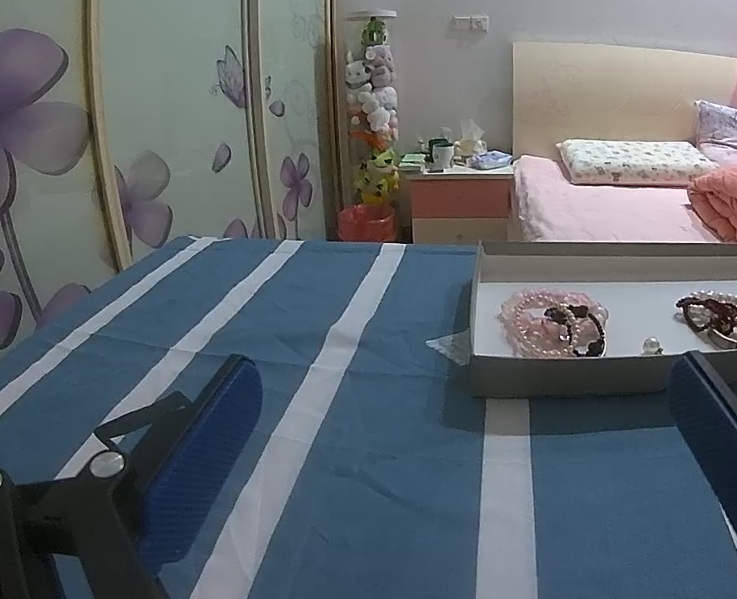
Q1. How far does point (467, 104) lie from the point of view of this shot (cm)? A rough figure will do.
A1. 221 cm

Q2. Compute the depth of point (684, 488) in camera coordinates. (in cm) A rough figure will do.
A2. 22 cm

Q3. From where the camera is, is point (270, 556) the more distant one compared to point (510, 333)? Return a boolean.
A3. false

